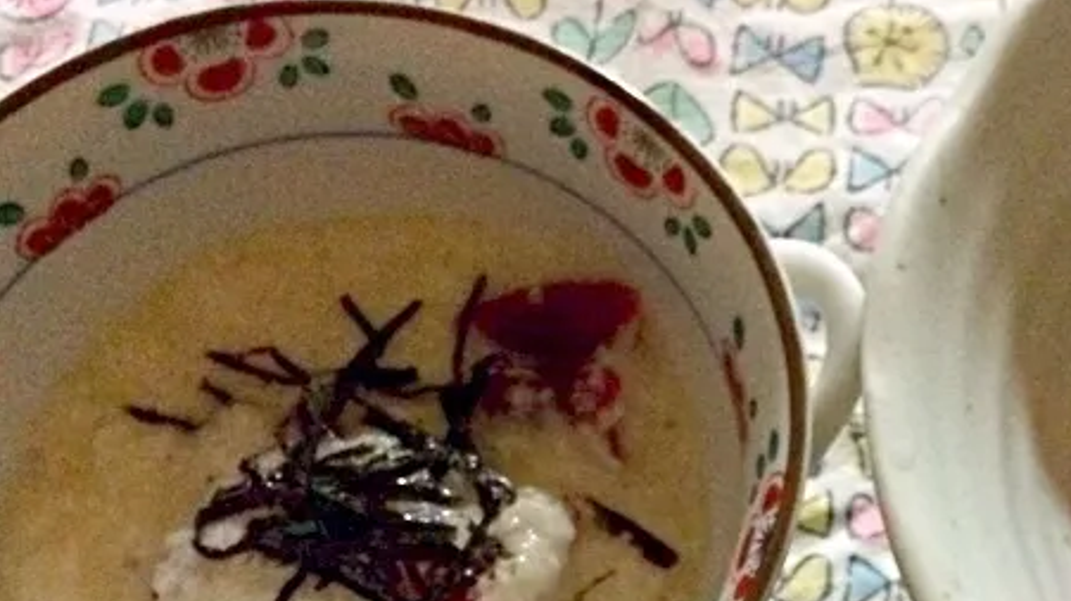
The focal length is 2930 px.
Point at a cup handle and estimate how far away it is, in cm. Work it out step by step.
Location: (839, 333)
Edge pixels: (815, 471), (818, 245)
Size in pixels = √((818 − 815)² + (471 − 245)²) = 226 px
Physical size ≈ 3.0 cm
Distance = focal length × physical size / size in pixels = 2930 × 3.0 / 226 = 38.9 cm
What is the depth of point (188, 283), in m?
0.411
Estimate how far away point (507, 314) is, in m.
0.406
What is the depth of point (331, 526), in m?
0.385
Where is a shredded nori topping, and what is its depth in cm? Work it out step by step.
Location: (374, 485)
Edge pixels: (131, 405), (673, 566)
Size in pixels = √((673 − 131)² + (566 − 405)²) = 565 px
Physical size ≈ 7.5 cm
Distance = focal length × physical size / size in pixels = 2930 × 7.5 / 565 = 38.9 cm
